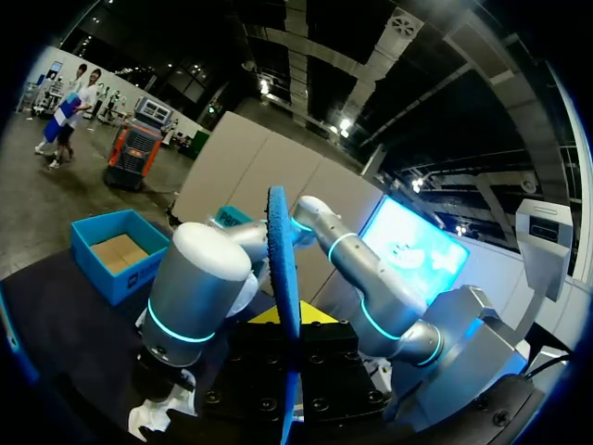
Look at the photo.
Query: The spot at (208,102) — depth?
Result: 595.7 cm
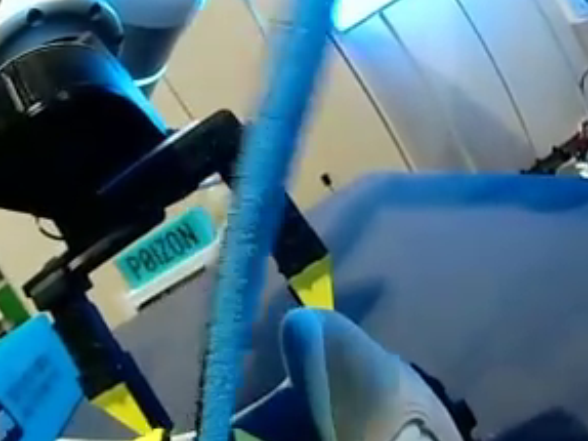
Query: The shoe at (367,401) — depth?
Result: 10.4 cm
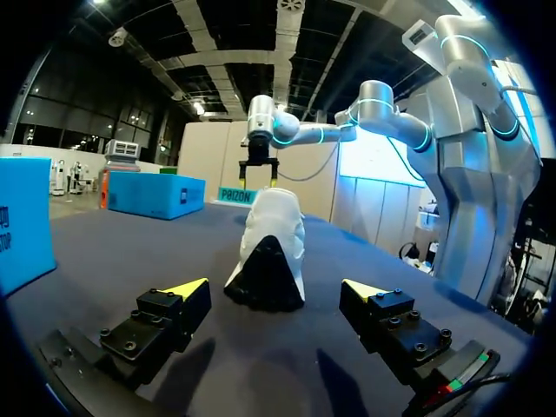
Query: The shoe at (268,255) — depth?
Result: 16.9 cm
